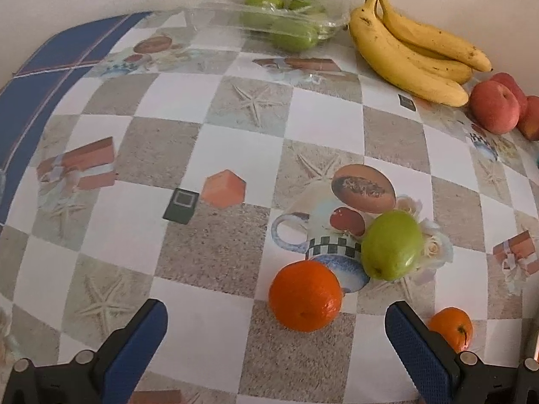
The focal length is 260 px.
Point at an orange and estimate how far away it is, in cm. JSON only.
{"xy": [306, 296], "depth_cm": 12.7}
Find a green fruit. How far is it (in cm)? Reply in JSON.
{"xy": [394, 240], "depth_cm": 14.4}
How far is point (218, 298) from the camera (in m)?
0.156
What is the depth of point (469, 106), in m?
0.258
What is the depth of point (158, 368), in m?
0.135
